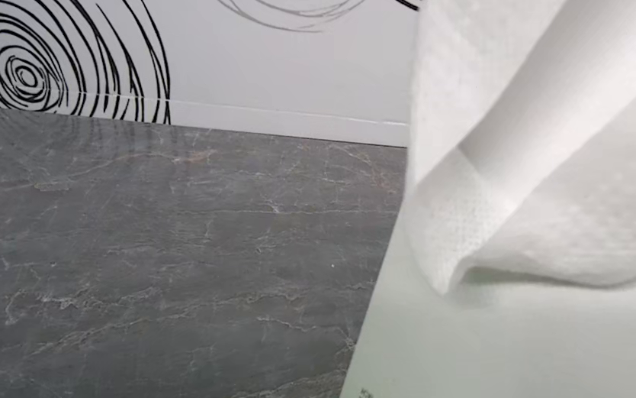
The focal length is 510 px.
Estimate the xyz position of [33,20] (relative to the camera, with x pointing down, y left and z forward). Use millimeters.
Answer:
(-153, 257, 582)

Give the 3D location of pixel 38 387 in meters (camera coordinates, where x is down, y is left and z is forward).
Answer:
(0.087, 0.130, 0.281)

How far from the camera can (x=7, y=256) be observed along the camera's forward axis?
0.38 m

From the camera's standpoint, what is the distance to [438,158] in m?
0.09

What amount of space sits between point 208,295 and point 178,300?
16 mm

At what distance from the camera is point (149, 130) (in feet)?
1.71

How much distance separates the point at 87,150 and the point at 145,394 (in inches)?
10.95

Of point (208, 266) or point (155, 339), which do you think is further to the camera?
point (208, 266)

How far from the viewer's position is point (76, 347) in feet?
0.99

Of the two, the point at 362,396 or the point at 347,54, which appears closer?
the point at 362,396

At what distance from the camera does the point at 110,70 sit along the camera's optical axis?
581 millimetres

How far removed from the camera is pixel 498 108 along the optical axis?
0.263 ft

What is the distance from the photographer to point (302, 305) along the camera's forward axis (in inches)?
12.16

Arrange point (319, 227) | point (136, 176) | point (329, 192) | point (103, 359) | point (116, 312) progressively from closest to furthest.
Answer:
1. point (103, 359)
2. point (116, 312)
3. point (319, 227)
4. point (329, 192)
5. point (136, 176)

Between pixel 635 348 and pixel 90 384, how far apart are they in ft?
0.87

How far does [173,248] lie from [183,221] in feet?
0.10

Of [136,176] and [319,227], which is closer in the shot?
[319,227]

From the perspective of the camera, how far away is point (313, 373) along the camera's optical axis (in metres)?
0.27

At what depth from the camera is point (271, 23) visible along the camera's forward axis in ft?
1.66

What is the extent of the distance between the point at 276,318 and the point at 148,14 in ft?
1.15

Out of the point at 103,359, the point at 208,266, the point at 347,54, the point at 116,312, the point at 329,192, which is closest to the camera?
the point at 103,359

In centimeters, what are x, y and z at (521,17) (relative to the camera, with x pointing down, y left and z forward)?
(-2.6, -3.1, 7.5)
